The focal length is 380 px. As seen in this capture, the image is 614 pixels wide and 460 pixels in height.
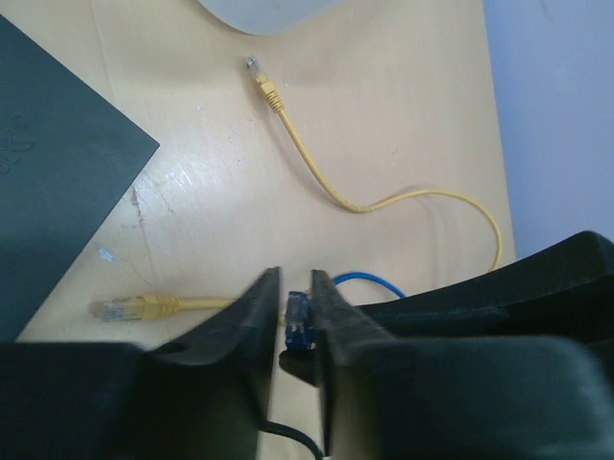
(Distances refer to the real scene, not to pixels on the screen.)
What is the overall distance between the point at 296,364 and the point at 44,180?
0.14 meters

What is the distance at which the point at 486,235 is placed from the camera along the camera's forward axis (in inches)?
22.20

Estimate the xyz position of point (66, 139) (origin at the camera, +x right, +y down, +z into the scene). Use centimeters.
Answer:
(-11.6, -4.4, 18.2)

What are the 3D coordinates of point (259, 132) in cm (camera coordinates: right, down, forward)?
(-3.6, -7.5, 28.9)

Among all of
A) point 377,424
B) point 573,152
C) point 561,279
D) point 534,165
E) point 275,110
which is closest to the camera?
point 377,424

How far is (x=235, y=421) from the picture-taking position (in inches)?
2.57

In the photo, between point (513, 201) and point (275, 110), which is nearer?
point (275, 110)

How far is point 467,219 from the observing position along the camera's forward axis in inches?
20.57

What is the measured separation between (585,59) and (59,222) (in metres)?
0.68

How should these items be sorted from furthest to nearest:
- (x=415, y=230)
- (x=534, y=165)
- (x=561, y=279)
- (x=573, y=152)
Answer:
(x=534, y=165) > (x=573, y=152) > (x=415, y=230) > (x=561, y=279)

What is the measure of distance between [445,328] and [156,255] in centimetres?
17.3

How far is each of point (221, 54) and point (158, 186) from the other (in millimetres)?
109

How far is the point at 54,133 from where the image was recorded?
0.584 feet

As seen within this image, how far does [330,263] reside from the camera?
0.33 m

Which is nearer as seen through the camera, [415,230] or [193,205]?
[193,205]

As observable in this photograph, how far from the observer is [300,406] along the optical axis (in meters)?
0.30

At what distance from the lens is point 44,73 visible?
0.18 metres

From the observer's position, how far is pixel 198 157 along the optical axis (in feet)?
0.83

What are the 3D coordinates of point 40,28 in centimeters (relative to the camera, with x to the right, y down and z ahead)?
(-13.9, -10.5, 19.7)

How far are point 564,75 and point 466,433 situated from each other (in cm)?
69.8

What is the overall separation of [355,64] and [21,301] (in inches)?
13.04

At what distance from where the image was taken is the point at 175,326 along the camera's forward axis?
0.780 ft

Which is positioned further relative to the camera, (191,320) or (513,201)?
(513,201)
